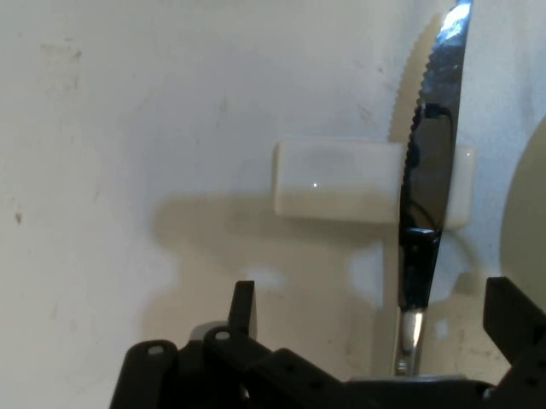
1. Could you estimate how far the spot at x=124, y=125 is from the camera, in centimeters?
Approximately 22.9 centimeters.
2. Could you estimate how far the spot at x=58, y=252 is from the camera, in centimeters?
Approximately 23.6 centimeters.
3. Could you estimate how far the knife at x=425, y=195 is from the camera, in centimeters?
Approximately 19.5 centimeters.
4. Could you estimate how far the spot at x=63, y=234 is from the camera, in centimeters?
Approximately 23.6 centimeters.
5. Could you estimate how far the spot at x=311, y=53 is from the camera, in centimeters?
Approximately 21.5 centimeters.
6. Could you estimate how far the spot at x=114, y=266 is from the camera, in centimeters?
Approximately 23.3 centimeters.
7. how far away is the spot at x=74, y=219 from the camera in this shot
(in centimeters)
It's roughly 23.4 centimeters from the lens.
8. How much distance separates the camera from the spot at x=76, y=66, in centimeters?
Close to 23.1 centimeters.
